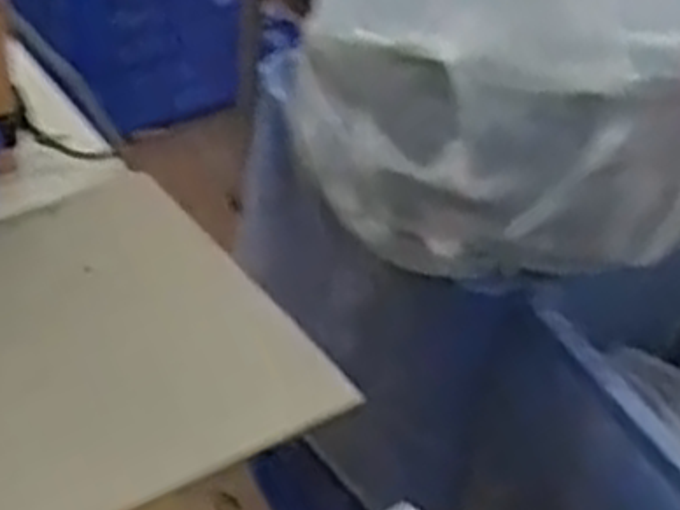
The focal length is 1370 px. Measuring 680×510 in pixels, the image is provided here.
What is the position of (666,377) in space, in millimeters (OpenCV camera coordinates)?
(281, 105, 1209)

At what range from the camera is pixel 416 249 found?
1.13 metres

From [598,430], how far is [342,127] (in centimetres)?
32.1

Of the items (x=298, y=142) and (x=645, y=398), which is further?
(x=298, y=142)

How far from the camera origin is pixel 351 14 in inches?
43.35

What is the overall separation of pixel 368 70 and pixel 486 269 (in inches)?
7.34

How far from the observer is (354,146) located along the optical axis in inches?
44.89

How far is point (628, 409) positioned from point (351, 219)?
0.27 m

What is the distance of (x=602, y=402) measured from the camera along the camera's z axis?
106.6 centimetres

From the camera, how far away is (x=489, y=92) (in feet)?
3.35

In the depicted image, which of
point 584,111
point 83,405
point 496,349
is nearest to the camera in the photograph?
point 83,405

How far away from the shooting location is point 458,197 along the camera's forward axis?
1.07 m

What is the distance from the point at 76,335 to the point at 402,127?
0.39 metres

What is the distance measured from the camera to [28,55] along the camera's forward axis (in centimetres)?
88.9

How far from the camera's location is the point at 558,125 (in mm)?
1028

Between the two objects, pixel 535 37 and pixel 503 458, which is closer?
pixel 535 37

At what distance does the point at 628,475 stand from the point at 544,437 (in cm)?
9.1

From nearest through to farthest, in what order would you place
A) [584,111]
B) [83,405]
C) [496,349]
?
[83,405] → [584,111] → [496,349]

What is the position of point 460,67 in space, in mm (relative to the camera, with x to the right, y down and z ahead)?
(87, -137, 1001)

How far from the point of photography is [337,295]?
128.3 cm

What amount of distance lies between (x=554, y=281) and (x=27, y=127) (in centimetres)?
43.6

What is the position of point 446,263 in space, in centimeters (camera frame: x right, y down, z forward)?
(8.6, 0.7, 112.5)

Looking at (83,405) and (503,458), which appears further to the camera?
(503,458)
